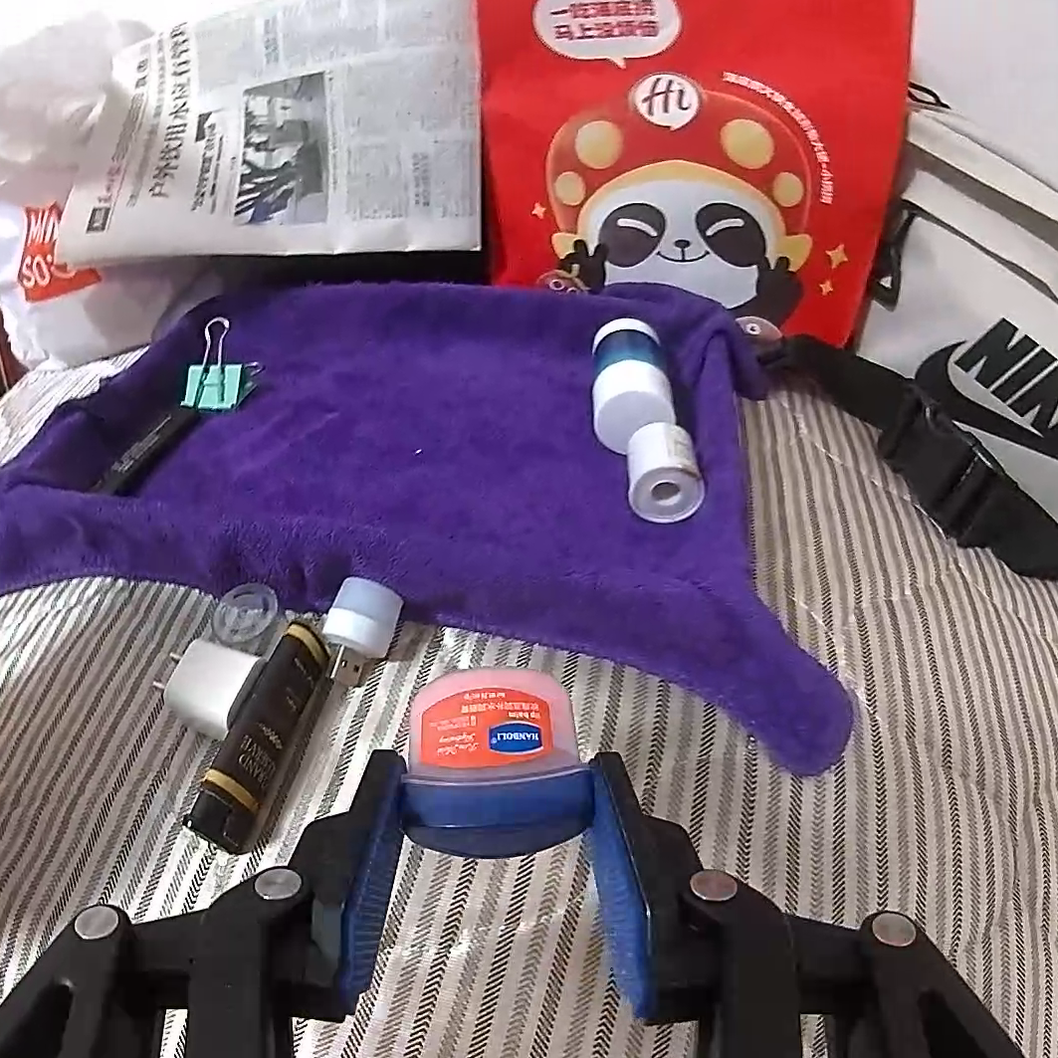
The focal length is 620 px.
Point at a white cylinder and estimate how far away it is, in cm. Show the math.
Position in the image: (662, 464)
Edge pixels: (628, 473), (699, 471)
Span in the image = sqrt((699 - 628)**2 + (473 - 471)**2) = 71 px
True span ~ 2.7 cm
Distance = focal length * true span / span in the image = 620 * 2.7 / 71 = 23.6 cm
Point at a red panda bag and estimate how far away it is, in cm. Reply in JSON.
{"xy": [695, 108], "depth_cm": 22.3}
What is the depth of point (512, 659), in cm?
20.7
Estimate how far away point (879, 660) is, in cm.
19.8
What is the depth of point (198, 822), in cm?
15.4
